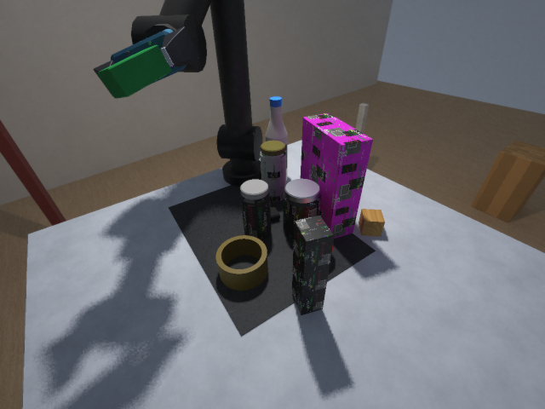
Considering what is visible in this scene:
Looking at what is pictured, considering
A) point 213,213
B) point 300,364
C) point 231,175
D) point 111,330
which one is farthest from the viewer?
point 231,175

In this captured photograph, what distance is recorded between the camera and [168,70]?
1.092 ft

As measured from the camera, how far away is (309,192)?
1.727ft

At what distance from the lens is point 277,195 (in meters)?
0.677

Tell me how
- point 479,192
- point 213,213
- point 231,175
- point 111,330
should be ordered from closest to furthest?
point 111,330 < point 213,213 < point 231,175 < point 479,192

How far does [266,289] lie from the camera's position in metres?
0.486

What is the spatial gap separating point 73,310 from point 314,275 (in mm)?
425

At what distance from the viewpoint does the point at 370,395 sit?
35.3 cm

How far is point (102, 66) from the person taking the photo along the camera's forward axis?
0.355m

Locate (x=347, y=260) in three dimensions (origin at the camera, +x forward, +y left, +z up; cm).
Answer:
(53.5, -15.1, -11.3)

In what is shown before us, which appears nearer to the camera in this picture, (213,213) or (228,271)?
(228,271)

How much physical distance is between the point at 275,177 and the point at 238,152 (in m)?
0.141

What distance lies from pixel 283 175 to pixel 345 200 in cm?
18.5

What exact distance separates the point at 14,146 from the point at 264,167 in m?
1.455

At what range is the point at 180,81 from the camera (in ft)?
8.434

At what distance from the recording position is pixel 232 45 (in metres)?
0.575

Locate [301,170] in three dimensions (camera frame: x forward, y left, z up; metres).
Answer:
(0.631, -0.070, 0.080)

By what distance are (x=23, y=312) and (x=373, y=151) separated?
285.2 centimetres

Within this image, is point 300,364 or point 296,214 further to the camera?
point 296,214

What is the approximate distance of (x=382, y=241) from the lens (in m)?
0.577

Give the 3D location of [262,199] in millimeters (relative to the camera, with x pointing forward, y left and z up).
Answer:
(520, 19, 9)

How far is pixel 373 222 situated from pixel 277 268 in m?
0.230

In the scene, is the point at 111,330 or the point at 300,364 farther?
the point at 111,330
